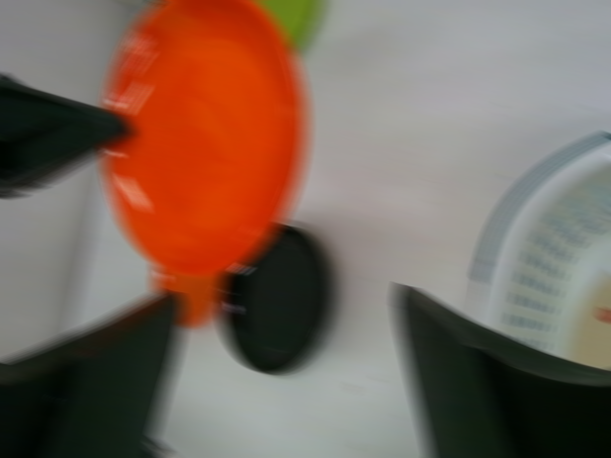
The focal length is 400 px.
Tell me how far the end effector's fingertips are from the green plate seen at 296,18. The gap is 0.431 meters.
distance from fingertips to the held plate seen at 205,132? About 0.111 meters from the held plate seen at 205,132.
